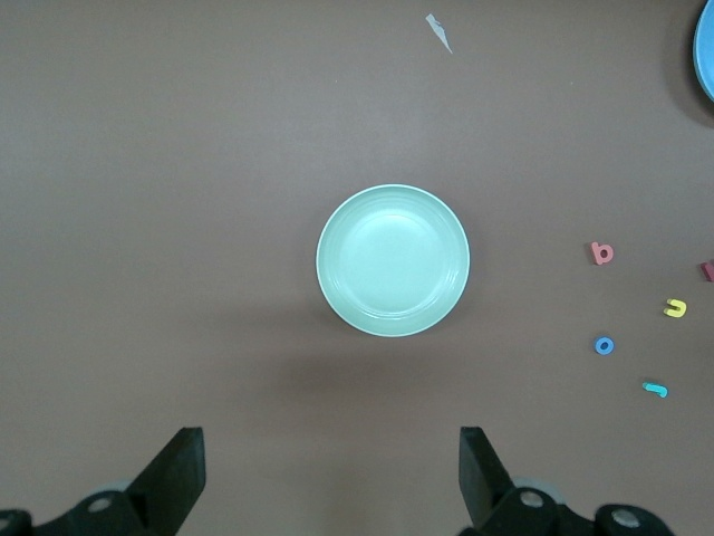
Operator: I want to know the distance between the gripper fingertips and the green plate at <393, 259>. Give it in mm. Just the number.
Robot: 423
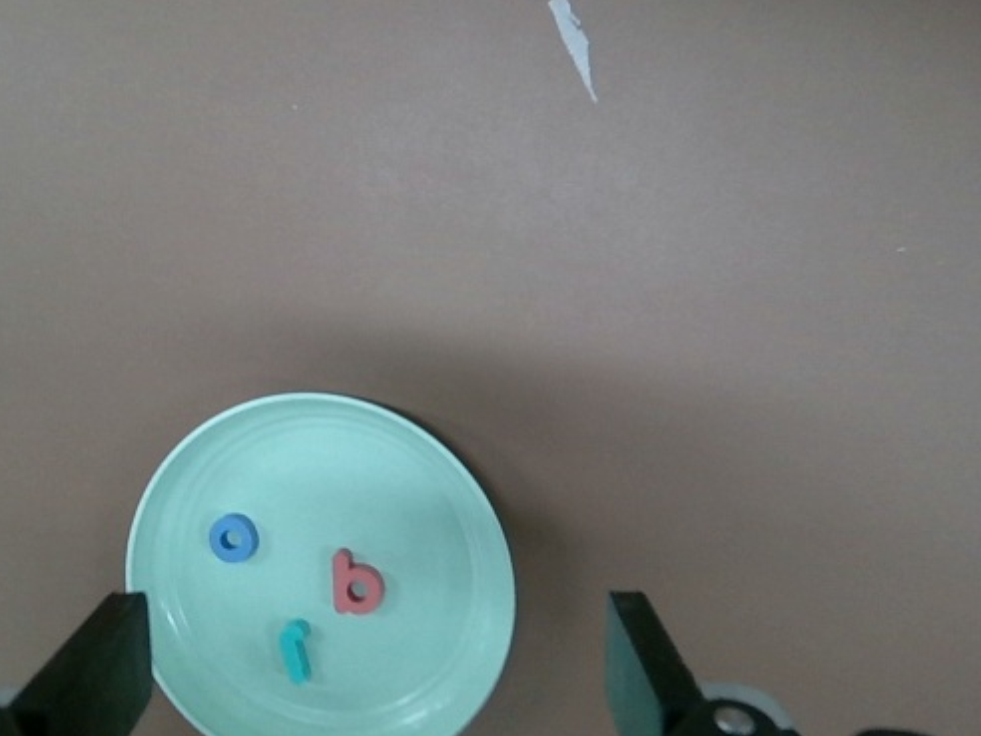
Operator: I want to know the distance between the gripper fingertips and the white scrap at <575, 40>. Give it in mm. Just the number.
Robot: 295
